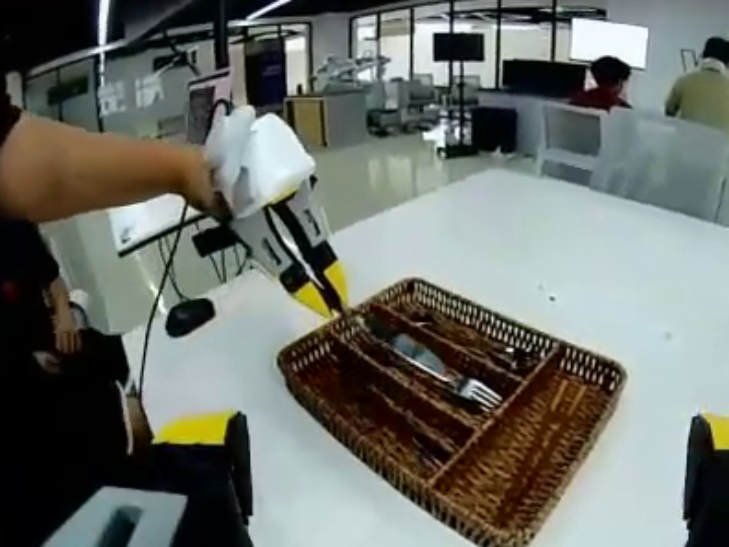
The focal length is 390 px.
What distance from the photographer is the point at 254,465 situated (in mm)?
393

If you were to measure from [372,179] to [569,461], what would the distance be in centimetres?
382.5

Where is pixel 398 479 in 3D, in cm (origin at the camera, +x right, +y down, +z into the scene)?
(2.2, 19.5, 33.1)

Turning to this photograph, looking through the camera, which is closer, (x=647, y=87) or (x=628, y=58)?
(x=628, y=58)

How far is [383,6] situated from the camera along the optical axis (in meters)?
5.637

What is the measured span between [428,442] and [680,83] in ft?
7.762

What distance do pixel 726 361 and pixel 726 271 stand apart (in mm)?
313

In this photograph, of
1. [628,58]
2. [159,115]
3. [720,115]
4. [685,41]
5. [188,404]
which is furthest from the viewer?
[159,115]

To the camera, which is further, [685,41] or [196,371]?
[685,41]

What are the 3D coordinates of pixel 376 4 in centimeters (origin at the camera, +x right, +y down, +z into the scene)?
(-7.3, -465.7, 565.7)

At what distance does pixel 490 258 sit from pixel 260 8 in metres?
6.896

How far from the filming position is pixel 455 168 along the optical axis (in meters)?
4.067

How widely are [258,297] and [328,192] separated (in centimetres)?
315.6

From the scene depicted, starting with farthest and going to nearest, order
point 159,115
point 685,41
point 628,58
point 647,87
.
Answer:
point 159,115 > point 647,87 > point 685,41 > point 628,58

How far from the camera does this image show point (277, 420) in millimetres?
449

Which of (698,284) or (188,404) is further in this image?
(698,284)

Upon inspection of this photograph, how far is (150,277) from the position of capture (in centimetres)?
272.1

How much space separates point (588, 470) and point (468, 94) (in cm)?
560.3

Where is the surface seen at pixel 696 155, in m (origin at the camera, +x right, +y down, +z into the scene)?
(0.946, -0.342, 0.781)

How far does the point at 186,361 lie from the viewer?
557 mm

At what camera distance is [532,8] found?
14.759ft

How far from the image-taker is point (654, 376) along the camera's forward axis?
39.0 cm

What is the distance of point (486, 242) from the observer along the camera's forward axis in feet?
2.549
